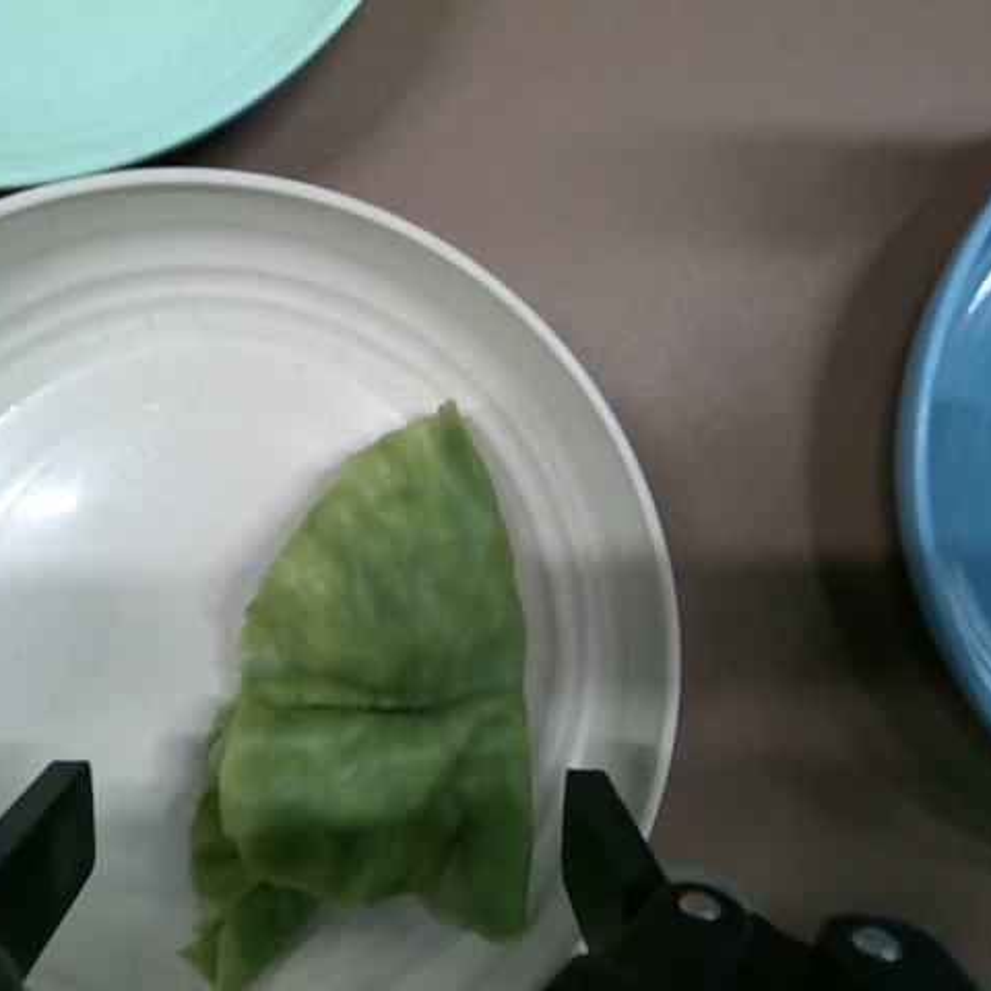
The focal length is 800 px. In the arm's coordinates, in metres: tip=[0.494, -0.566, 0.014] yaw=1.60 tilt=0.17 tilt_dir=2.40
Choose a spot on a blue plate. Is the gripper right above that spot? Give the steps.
Blue plate: pixel (967, 403)
Spot straight below the gripper: (330, 806)
Error right in the image ≈ 0.154 m
Error up in the image ≈ 0.086 m
Image right, in the arm's axes = (cos(yaw), sin(yaw)) = (cos(1.60), sin(1.60)) = (-0.029, 1.000)
Image up, in the arm's axes = (-sin(yaw), cos(yaw)) = (-1.000, -0.029)
Move = error right · image right + error up · image up = 0.154 · (-0.029, 1.000) + 0.086 · (-1.000, -0.029) = (-0.090, 0.152) m
Goal = tip + move = (0.494, -0.566) + (-0.090, 0.152) = (0.404, -0.414) m
Distance to move = √((-0.090)² + 0.152²) = 0.177 m
Lined up (within 0.02 m)? 0.177 ≥ 0.02, so no
